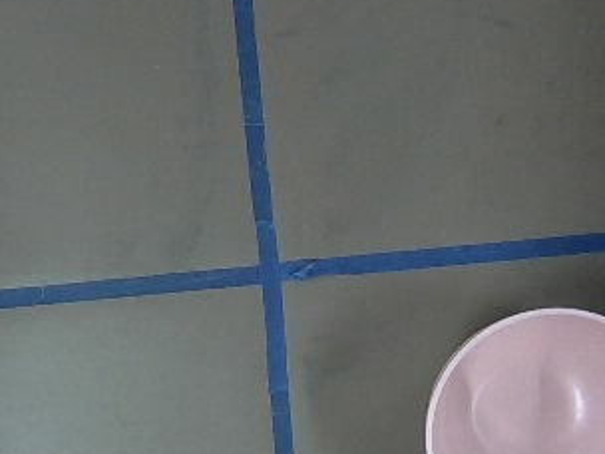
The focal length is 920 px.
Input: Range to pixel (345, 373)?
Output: 48.5 centimeters
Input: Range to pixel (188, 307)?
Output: 47.9 centimeters
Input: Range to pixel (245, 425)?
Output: 48.2 centimeters
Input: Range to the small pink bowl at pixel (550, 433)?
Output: 48.6 centimeters
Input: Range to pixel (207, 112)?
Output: 47.9 centimeters
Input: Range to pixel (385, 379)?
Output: 48.7 centimeters
